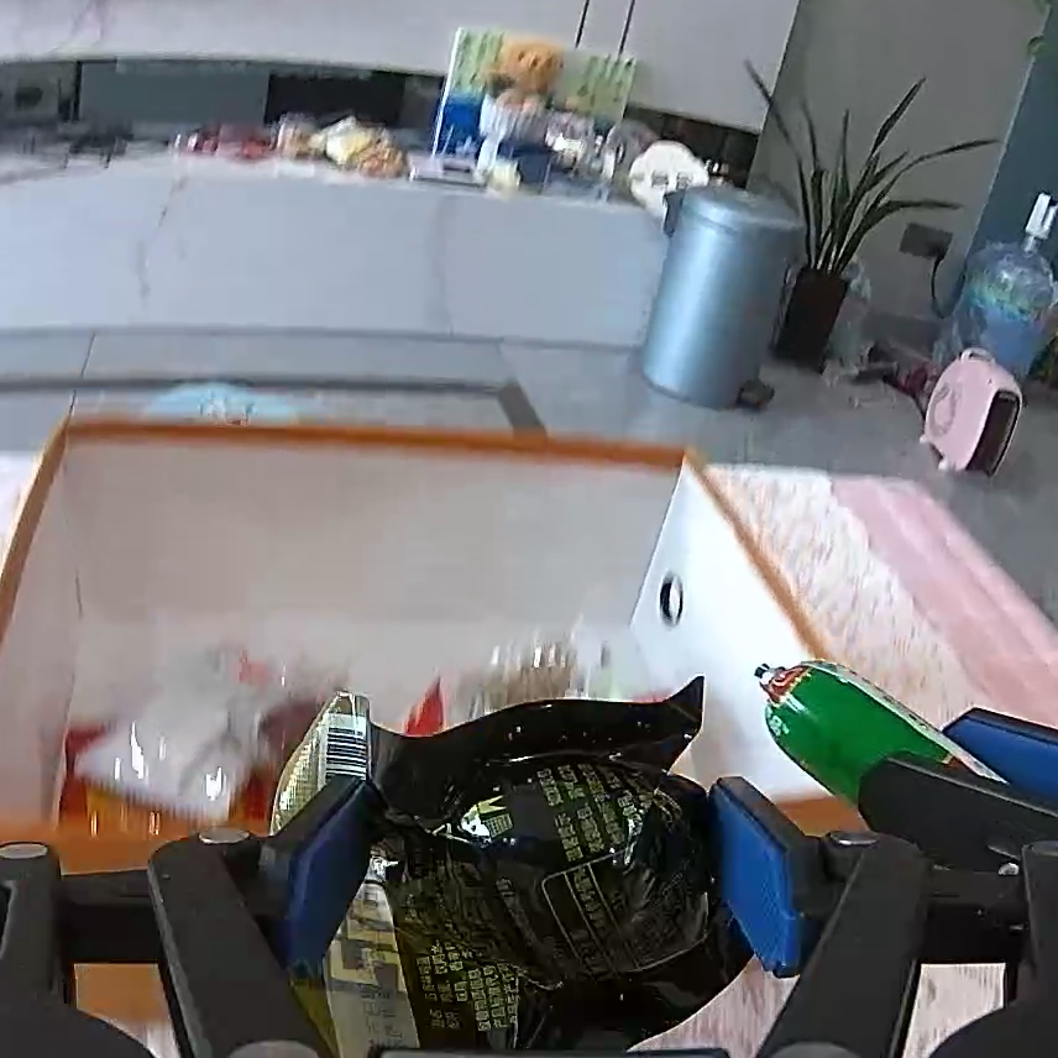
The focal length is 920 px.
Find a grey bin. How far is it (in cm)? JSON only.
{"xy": [732, 240], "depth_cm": 154.8}
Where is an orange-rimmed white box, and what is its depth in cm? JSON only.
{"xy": [382, 559], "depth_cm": 42.7}
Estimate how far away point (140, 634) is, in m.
0.409
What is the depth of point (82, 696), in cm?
36.9
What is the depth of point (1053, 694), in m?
0.538
